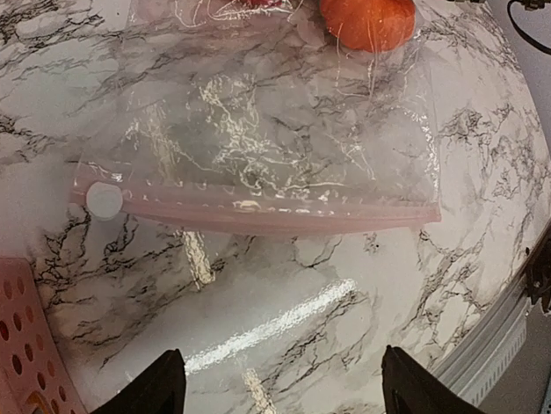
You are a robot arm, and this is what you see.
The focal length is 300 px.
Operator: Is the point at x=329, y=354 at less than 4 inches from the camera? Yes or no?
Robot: no
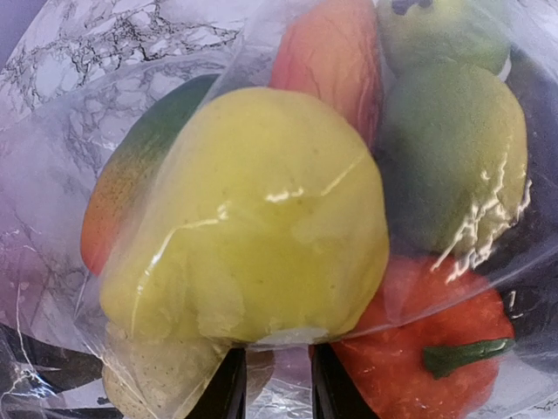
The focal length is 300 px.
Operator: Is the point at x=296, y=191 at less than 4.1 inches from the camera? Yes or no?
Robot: yes
